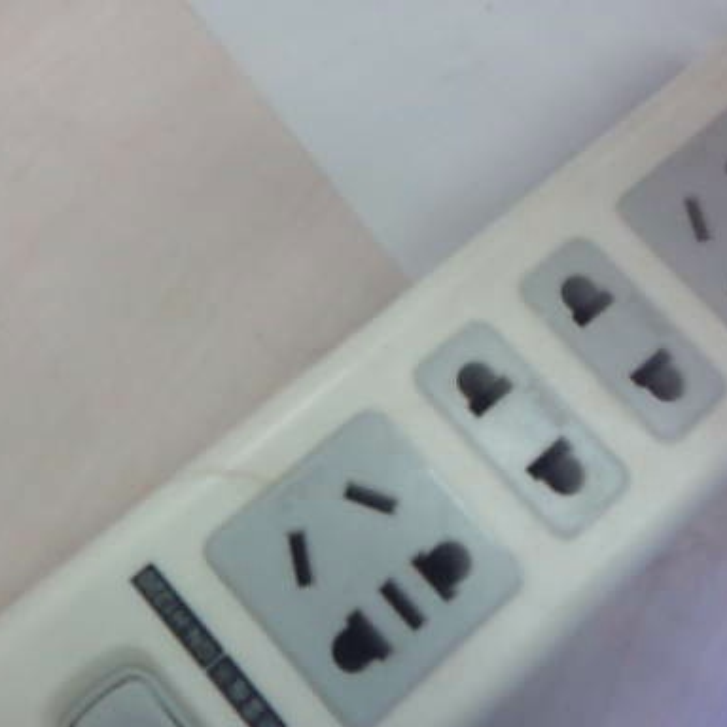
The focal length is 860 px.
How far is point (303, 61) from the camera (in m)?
0.18
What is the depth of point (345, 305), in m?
0.17
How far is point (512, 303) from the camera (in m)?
0.14
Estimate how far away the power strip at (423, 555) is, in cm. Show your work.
Physical size ≈ 5.3 cm
Edges: (291, 387), (521, 678)
Size in pixels = √((521 − 291)² + (678 − 387)²) = 371 px
Depth = focal length × physical size ÷ size in pixels = 860 × 5.3 ÷ 371 = 12.3 cm
